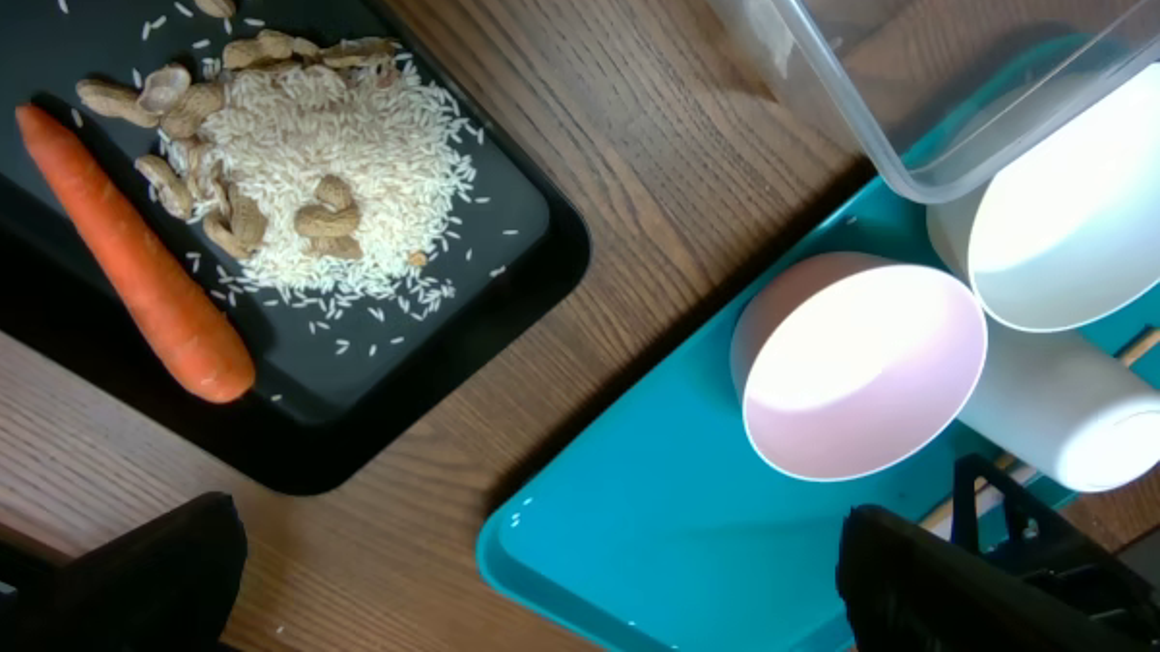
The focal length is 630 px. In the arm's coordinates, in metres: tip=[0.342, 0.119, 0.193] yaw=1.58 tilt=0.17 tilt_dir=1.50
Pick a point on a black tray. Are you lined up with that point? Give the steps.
Black tray: at (10, 266)
Where the gripper would land: (468, 178)
Offset right in the image: about -0.186 m
Offset up in the image: about -0.027 m
Image right, in the arm's axes = (cos(yaw), sin(yaw)) = (cos(1.58), sin(1.58)) = (-0.009, 1.000)
Image up, in the arm's axes = (-sin(yaw), cos(yaw)) = (-1.000, -0.009)
Move = offset right * image right + offset up * image up = -0.186 * (-0.009, 1.000) + (-0.027) * (-1.000, -0.009) = (0.029, -0.186) m
Target = tip + move = (0.342, 0.119) + (0.029, -0.186) = (0.371, -0.067) m
Length of the move = sqrt(0.029^2 + (-0.186)^2) = 0.188 m
Lined up (within 0.02 m)? 0.188 >= 0.02, so no
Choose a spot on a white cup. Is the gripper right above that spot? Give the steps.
White cup: at (1064, 407)
Where the gripper would land: (468, 178)
Offset right in the image: about 0.265 m
Offset up in the image: about -0.097 m
Image right, in the arm's axes = (cos(yaw), sin(yaw)) = (cos(1.58), sin(1.58)) = (-0.009, 1.000)
Image up, in the arm's axes = (-sin(yaw), cos(yaw)) = (-1.000, -0.009)
Move = offset right * image right + offset up * image up = 0.265 * (-0.009, 1.000) + (-0.097) * (-1.000, -0.009) = (0.095, 0.266) m
Target = tip + move = (0.342, 0.119) + (0.095, 0.266) = (0.437, 0.385) m
Length of the move = sqrt(0.095^2 + 0.266^2) = 0.282 m
Lined up (within 0.02 m)? 0.282 >= 0.02, so no
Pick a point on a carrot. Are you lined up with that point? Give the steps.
Carrot: at (182, 324)
Where the gripper would land: (468, 178)
Offset right in the image: about -0.120 m
Offset up in the image: about -0.050 m
Image right, in the arm's axes = (cos(yaw), sin(yaw)) = (cos(1.58), sin(1.58)) = (-0.009, 1.000)
Image up, in the arm's axes = (-sin(yaw), cos(yaw)) = (-1.000, -0.009)
Move = offset right * image right + offset up * image up = -0.120 * (-0.009, 1.000) + (-0.050) * (-1.000, -0.009) = (0.051, -0.120) m
Target = tip + move = (0.342, 0.119) + (0.051, -0.120) = (0.393, -0.001) m
Length of the move = sqrt(0.051^2 + (-0.120)^2) = 0.130 m
Lined up (within 0.02 m)? 0.130 >= 0.02, so no
